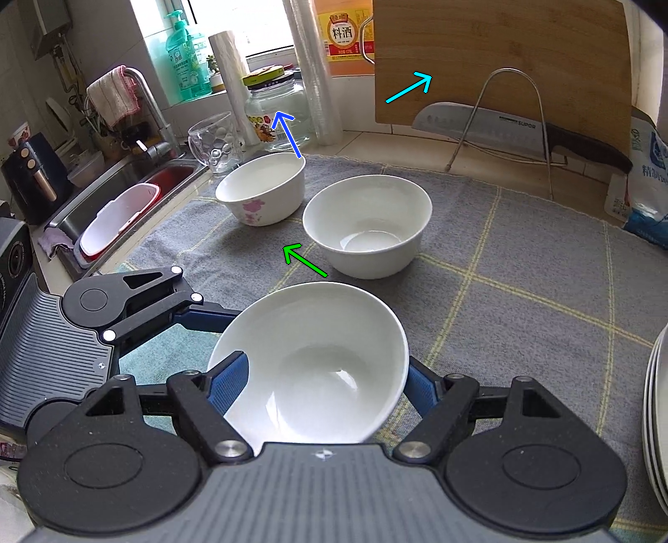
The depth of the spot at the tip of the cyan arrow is 33 cm.
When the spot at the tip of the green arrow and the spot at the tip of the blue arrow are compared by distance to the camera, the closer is the spot at the tip of the green arrow.
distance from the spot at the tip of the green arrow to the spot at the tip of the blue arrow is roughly 27 cm
